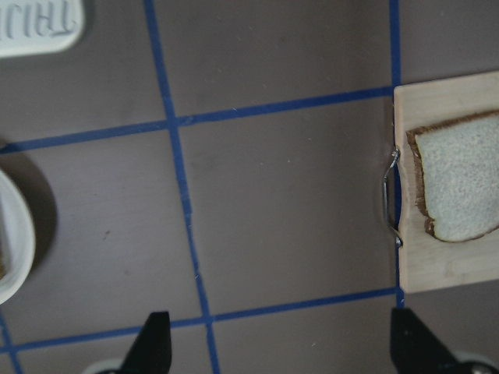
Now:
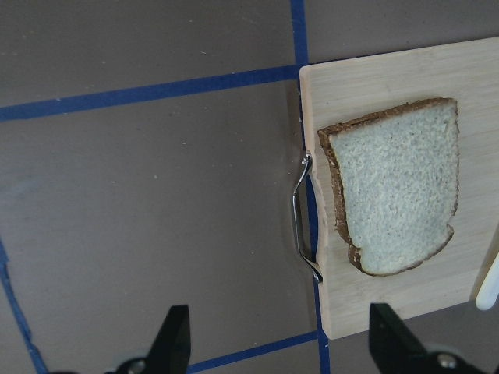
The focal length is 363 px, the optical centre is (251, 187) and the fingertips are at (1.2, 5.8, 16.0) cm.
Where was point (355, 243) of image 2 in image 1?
[431, 215]
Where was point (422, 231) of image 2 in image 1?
[484, 210]
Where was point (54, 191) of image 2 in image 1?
[226, 168]
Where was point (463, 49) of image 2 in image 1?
out of view
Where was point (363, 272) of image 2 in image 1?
[436, 238]
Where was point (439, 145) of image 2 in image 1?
out of view
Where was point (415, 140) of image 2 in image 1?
[480, 140]
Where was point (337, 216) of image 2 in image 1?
[418, 195]
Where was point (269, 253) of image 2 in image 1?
[363, 221]
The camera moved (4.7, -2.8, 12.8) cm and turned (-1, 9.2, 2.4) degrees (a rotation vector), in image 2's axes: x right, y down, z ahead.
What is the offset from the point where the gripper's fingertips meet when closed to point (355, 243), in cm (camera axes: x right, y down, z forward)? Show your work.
Match in image 1: (431, 215)
Lens distortion: small
Without the rotation = (431, 215) rotated by (1, -9.2, -2.4) degrees = (364, 201)
Shift in y = 201 - 243 = -42 px
Pixels from centre = 201 - 187 = 14 px
Depth = (focal length * move down - pixels from centre * move ahead) / shift = (363 * (-2.8) - 14 * 12.8) / (-42) = (-1016.4 - 179.2) / (-42) = -1195.6 / (-42) = 28.5 cm
Right of the camera = (x - centre x) * depth / focal length = (355 - 251) * 28.5 / 363 = 8.2 cm
Down from the camera = (y - centre y) * depth / focal length = (243 - 187) * 28.5 / 363 = 4.4 cm
From the fingertips = (right, down, depth) - fingertips = (8.2, 4.4, 28.5) - (1.2, 5.8, 16.0) = (7.0, -1.4, 12.5) cm
Between the fingers? no
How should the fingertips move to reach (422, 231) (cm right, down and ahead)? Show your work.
Match in image 1: (484, 210)
Lens distortion: small
Without the rotation = (484, 210) rotated by (1, -9.2, -2.4) degrees = (409, 194)
Shift in y = 194 - 231 = -37 px
Pixels from centre = 194 - 187 = 7 px
Depth = (focal length * move down - pixels from centre * move ahead) / shift = (363 * (-2.8) - 7 * 12.8) / (-37) = (-1016.4 - 89.6) / (-37) = -1106 / (-37) = 29.9 cm
Right of the camera = (x - centre x) * depth / focal length = (422 - 251) * 29.9 / 363 = 14.1 cm
Down from the camera = (y - centre y) * depth / focal length = (231 - 187) * 29.9 / 363 = 3.6 cm
From the fingertips = (right, down, depth) - fingertips = (14.1, 3.6, 29.9) - (1.2, 5.8, 16.0) = (12.9, -2.2, 13.9) cm
Between the fingers? no
